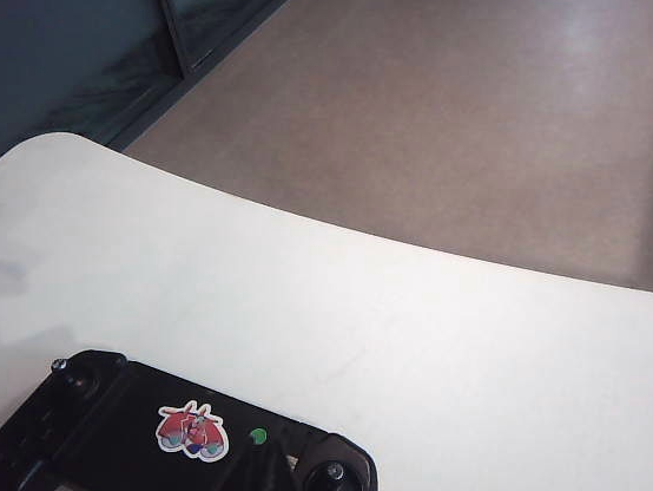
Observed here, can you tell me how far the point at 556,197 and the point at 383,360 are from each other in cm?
133.5

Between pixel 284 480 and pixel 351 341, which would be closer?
pixel 284 480

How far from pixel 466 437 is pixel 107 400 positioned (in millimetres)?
220

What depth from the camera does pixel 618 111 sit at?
1744 millimetres

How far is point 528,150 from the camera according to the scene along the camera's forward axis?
1.672 m

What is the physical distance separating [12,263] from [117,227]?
0.296ft

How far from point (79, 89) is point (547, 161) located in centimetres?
147.6

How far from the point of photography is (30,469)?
0.290 meters

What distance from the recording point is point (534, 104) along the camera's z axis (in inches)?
71.40

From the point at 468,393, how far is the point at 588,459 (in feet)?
0.246

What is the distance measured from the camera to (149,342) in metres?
0.391

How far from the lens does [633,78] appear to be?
72.66 inches

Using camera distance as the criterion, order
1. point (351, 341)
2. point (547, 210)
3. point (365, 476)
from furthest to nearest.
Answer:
point (547, 210) > point (351, 341) > point (365, 476)

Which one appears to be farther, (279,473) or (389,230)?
(389,230)

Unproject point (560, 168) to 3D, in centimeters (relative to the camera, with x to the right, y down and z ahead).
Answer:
(69.0, -22.8, 160.7)

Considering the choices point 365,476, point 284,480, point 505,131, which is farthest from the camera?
point 505,131

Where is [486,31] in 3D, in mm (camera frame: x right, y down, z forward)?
(626, -840, 2141)

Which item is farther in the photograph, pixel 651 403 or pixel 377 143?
pixel 377 143

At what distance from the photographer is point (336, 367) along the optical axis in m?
0.367

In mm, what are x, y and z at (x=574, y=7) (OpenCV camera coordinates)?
(989, -947, 2182)

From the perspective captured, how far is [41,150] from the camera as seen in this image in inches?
22.04

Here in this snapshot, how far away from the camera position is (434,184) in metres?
1.626

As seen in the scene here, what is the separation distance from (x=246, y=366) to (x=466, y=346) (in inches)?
6.00
